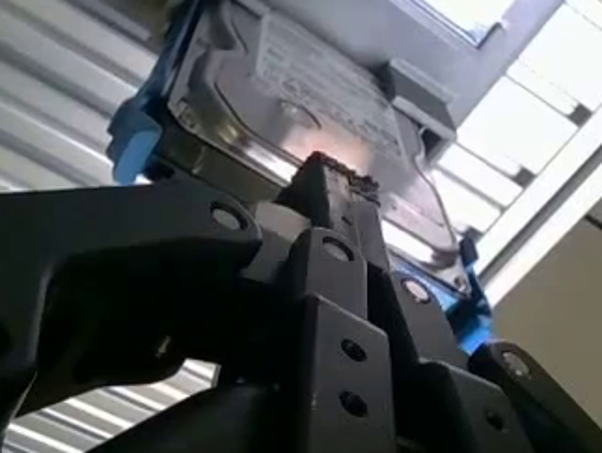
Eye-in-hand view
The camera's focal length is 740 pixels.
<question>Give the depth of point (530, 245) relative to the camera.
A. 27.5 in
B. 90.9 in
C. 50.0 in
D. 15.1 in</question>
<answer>D</answer>
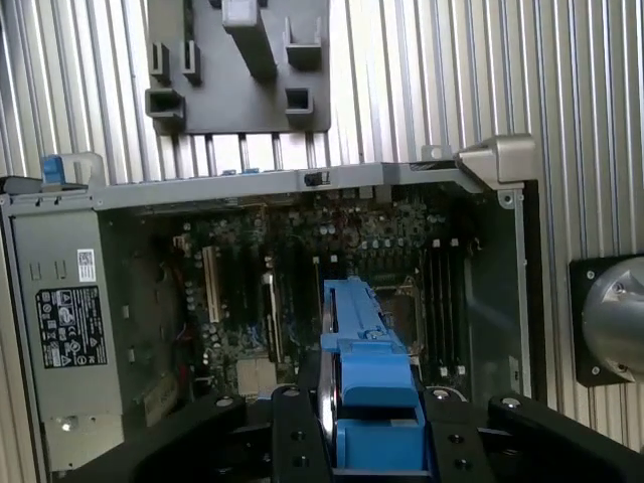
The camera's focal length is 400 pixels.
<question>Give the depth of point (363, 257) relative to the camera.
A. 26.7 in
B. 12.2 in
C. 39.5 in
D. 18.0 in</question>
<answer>D</answer>
